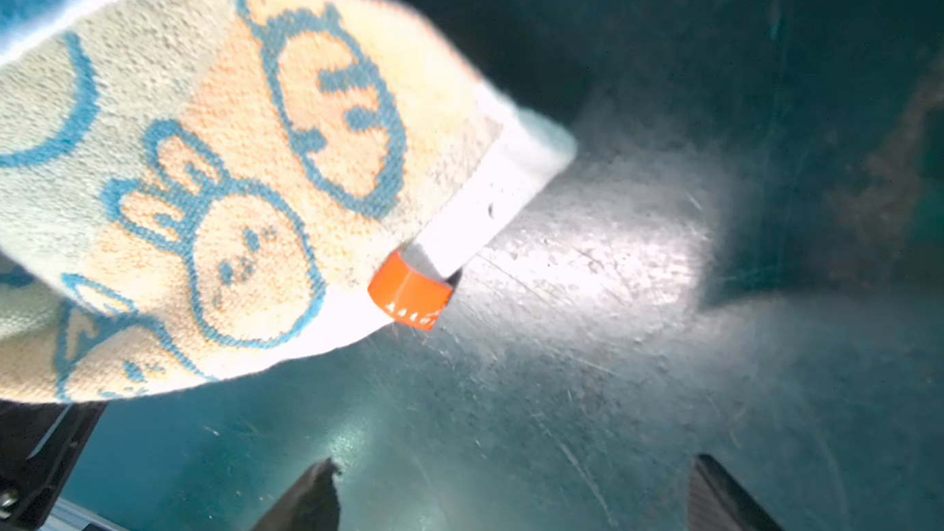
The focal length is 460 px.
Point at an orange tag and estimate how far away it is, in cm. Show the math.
Position in the image: (409, 294)
Endpoints: (377, 273), (439, 314)
Size in pixels = sqrt((439 - 377)**2 + (314 - 273)**2) = 74 px
Physical size ~ 1.9 cm
Depth = focal length * physical size / size in pixels = 460 * 1.9 / 74 = 11.8 cm
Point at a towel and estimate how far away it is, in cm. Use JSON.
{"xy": [185, 129], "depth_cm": 11.3}
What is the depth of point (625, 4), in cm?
8.7
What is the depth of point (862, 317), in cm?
9.7
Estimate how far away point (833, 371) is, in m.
0.105
